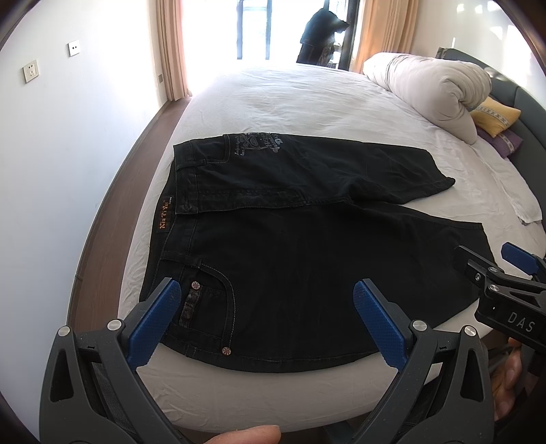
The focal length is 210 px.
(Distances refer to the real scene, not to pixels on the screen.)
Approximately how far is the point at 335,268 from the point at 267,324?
0.13m

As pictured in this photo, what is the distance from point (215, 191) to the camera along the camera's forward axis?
347 mm

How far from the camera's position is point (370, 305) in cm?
8.6

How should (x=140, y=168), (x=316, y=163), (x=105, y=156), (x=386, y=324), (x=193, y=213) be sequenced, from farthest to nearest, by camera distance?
(x=140, y=168), (x=105, y=156), (x=316, y=163), (x=193, y=213), (x=386, y=324)

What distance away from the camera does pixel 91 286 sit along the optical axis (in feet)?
2.73

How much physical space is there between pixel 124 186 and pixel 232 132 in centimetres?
121.0

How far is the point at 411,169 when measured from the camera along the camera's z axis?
1.624 ft

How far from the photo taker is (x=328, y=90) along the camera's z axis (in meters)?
0.85

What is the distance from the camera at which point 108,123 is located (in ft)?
3.30

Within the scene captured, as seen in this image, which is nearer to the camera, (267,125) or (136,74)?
(267,125)

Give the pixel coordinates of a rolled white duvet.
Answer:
[427,85]

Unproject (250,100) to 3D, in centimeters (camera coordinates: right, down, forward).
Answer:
(-6.3, -43.0, 67.1)

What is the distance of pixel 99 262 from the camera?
0.92 metres

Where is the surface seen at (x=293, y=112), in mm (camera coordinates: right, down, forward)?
(84, -354, 627)

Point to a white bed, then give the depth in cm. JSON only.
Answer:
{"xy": [273, 99], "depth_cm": 69.0}

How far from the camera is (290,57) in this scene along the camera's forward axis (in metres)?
2.12

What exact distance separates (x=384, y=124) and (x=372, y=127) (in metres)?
0.11

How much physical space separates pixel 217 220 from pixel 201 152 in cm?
17.6

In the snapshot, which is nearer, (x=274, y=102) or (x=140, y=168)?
(x=274, y=102)
